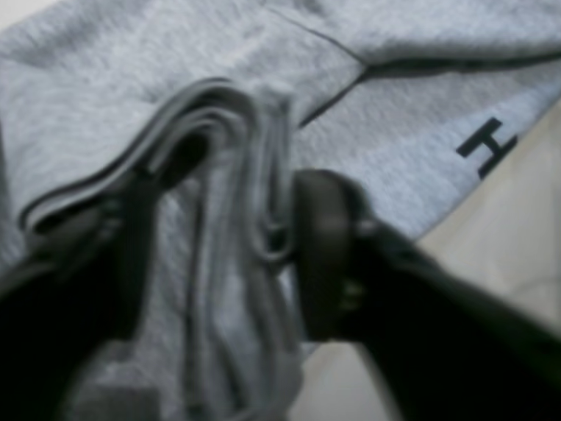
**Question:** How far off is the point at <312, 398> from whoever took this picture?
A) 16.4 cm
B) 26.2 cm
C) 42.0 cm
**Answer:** A)

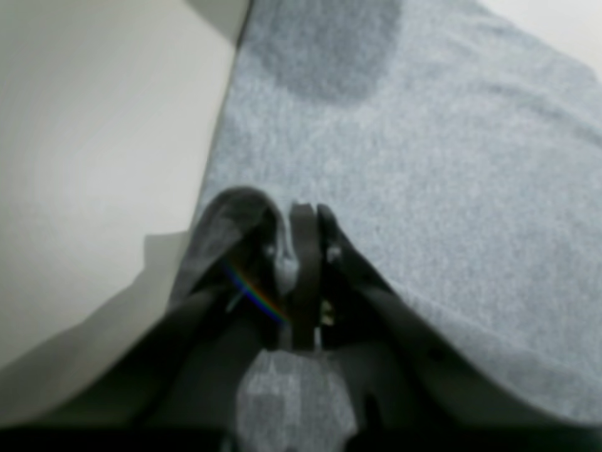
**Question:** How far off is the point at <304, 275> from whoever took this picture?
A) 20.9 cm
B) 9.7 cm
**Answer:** B)

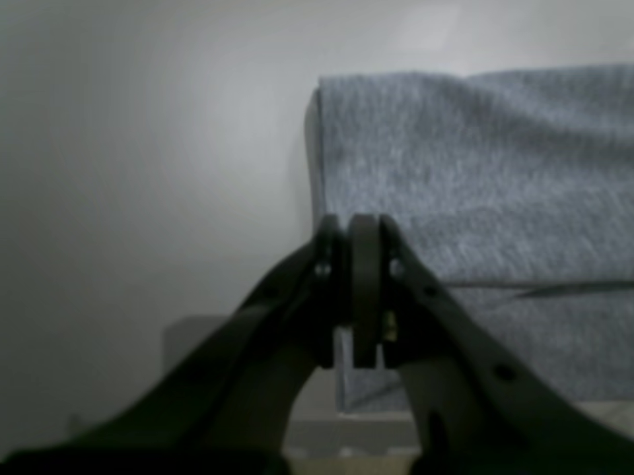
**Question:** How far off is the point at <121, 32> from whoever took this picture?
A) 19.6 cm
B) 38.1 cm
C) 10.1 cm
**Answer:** A)

